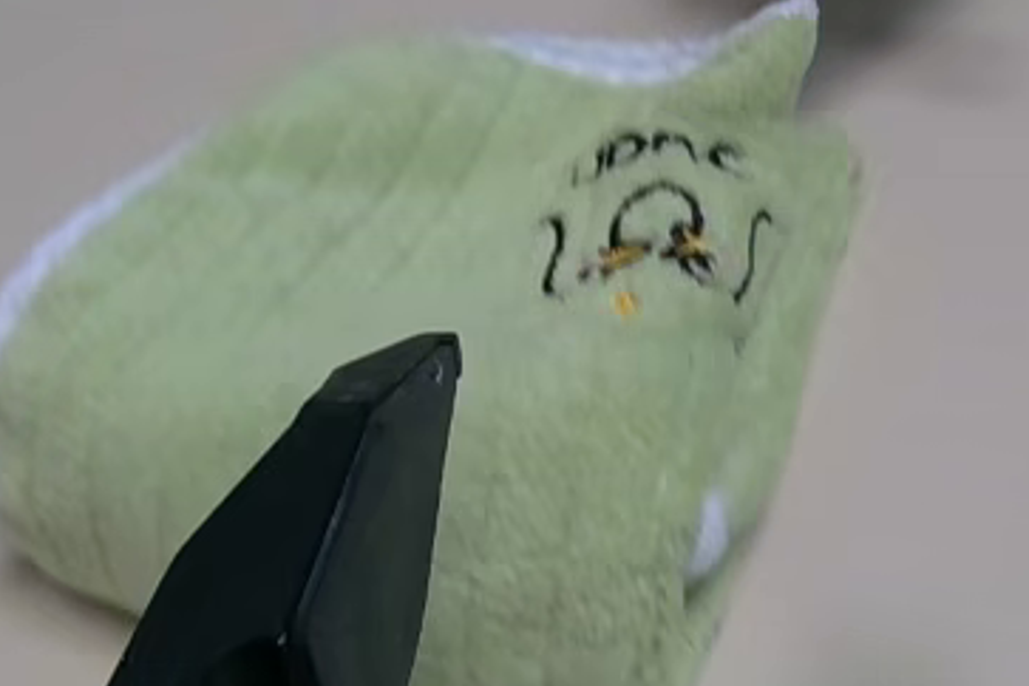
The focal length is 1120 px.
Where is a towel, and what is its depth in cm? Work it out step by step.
Pixel: (619, 216)
Endpoints: (124, 182), (794, 421)
Apparent span = √((794 - 124)² + (421 - 182)²) = 711 px
Actual span ≈ 16.3 cm
Distance from the camera = focal length · actual span / apparent span = 1120 · 16.3 / 711 = 25.7 cm
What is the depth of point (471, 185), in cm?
28.6
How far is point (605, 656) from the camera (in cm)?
18.6
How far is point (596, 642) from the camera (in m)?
0.187
